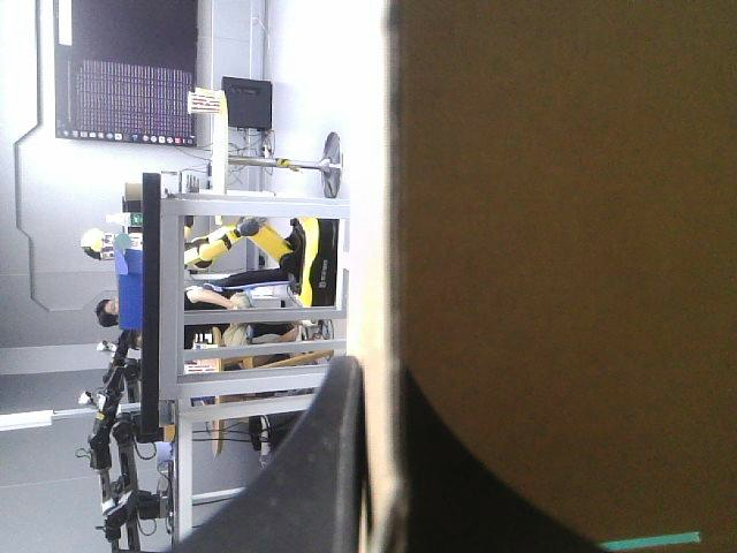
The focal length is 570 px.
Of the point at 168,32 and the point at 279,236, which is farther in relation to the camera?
the point at 168,32

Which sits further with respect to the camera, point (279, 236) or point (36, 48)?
point (36, 48)

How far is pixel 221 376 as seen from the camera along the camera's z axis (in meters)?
1.75

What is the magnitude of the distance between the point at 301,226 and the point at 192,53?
278.1 cm

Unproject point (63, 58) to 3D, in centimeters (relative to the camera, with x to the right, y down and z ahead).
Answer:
(-263.7, -167.1, 505.6)

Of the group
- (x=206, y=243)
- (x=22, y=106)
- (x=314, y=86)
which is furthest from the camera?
(x=22, y=106)

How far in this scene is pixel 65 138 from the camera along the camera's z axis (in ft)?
16.74

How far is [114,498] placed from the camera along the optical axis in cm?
183.3

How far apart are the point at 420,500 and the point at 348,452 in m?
0.02

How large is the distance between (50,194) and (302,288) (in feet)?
9.77

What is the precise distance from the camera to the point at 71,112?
5102 mm

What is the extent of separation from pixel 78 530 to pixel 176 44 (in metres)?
4.07

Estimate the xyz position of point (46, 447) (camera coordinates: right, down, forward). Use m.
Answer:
(-2.240, 1.410, 4.062)

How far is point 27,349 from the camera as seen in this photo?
4932 mm

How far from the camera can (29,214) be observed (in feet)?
16.54

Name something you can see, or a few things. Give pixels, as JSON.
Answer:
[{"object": "board", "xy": [553, 230]}]

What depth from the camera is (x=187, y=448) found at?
175.9cm

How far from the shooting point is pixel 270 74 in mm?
5511
